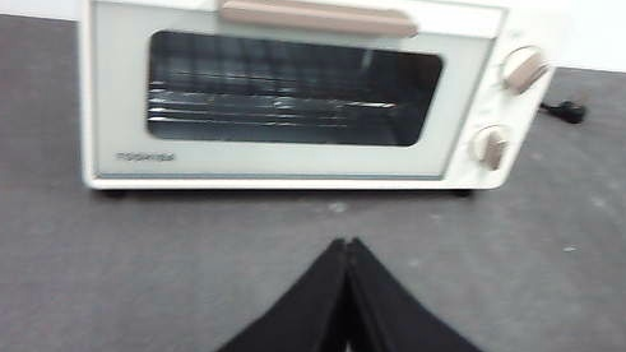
how far forward along the tool axis is the beige handle near <236, 7> relative to the finger tips
Answer in centimeters.
25.8

Left or right: which way must the jaws travel to line up with the beige handle near <236, 7>?
left

